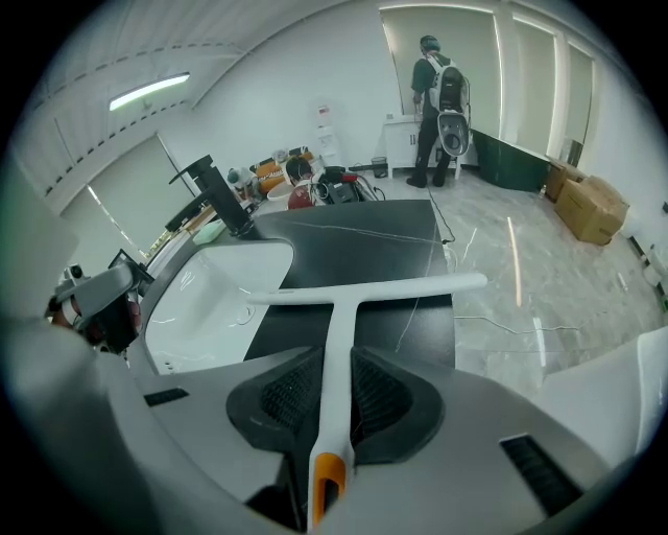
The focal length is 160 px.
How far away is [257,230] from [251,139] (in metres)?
3.83

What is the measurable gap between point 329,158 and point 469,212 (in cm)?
215.5

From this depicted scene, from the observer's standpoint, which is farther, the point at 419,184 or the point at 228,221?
the point at 419,184

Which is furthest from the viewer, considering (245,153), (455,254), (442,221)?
(245,153)

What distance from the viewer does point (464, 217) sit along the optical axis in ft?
4.06

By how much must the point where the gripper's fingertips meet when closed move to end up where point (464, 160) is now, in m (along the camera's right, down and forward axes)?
(2.008, -1.718, 1.643)

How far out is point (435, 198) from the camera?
5.031 ft

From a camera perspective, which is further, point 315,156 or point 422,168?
point 315,156

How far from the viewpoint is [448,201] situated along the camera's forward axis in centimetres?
144.5

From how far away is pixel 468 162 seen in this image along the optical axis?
5.767 feet

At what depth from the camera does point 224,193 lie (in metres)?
0.29

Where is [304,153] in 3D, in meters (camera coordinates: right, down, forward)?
(-0.604, -2.157, 2.554)

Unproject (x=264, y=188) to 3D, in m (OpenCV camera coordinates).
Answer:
(-1.417, -1.558, 2.761)

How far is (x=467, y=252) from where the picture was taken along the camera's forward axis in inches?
39.94

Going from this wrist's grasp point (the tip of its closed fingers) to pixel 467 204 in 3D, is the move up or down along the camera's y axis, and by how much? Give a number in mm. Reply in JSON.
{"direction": "up", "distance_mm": 736}

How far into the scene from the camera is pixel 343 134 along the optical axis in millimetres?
2158

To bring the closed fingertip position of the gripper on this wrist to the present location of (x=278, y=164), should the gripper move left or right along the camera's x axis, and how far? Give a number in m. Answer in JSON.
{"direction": "left", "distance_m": 0.588}

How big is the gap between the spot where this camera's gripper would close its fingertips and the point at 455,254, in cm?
130.2

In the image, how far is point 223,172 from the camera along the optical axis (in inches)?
128.86

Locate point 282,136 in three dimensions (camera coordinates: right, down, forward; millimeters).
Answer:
(-1040, -2528, 2426)

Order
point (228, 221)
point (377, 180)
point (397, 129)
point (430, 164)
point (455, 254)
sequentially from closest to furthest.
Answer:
point (228, 221) → point (455, 254) → point (397, 129) → point (430, 164) → point (377, 180)

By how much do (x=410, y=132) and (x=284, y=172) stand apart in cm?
162.0

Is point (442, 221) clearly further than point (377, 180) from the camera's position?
No

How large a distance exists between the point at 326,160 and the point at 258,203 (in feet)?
5.19

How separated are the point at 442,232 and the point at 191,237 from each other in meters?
1.66

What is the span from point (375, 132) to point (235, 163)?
3.35m

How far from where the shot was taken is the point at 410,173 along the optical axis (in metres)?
2.03
